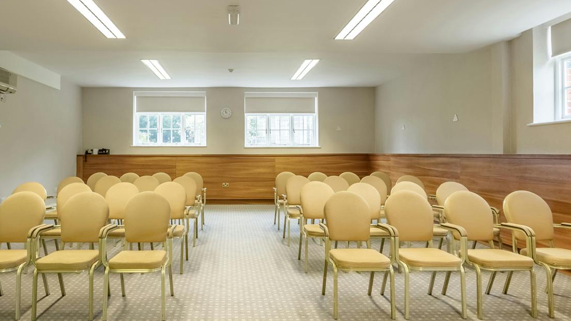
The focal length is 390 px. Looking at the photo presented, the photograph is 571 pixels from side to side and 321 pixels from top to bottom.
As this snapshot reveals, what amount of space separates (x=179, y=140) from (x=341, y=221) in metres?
8.00

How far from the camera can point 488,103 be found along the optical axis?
6.82 m

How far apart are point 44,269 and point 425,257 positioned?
310 cm

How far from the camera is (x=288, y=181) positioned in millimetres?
6645

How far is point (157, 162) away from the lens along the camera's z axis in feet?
33.1

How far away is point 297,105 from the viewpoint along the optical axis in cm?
1145

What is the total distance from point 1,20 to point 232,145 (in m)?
7.04

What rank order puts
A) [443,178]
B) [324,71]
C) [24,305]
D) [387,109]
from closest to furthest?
[24,305]
[443,178]
[324,71]
[387,109]

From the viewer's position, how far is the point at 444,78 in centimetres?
814

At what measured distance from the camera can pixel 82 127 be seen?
1040 centimetres

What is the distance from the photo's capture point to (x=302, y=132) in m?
11.5

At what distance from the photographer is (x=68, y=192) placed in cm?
484

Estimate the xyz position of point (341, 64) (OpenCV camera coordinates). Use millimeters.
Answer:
(1146, -2051, 8530)

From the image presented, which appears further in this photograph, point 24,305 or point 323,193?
point 323,193

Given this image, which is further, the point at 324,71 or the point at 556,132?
the point at 324,71

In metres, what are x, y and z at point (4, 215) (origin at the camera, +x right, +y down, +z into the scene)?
(-2.65, 0.52, 3.35)

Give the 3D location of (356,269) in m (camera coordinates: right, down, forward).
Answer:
(0.55, 0.87, 3.28)

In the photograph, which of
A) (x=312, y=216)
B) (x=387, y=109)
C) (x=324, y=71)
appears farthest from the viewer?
(x=387, y=109)

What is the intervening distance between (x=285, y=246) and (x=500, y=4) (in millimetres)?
3993

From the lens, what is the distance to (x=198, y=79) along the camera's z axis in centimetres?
955

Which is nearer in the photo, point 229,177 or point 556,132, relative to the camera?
point 556,132

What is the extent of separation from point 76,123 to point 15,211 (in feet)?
24.4

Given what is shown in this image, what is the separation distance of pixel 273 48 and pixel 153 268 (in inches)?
163
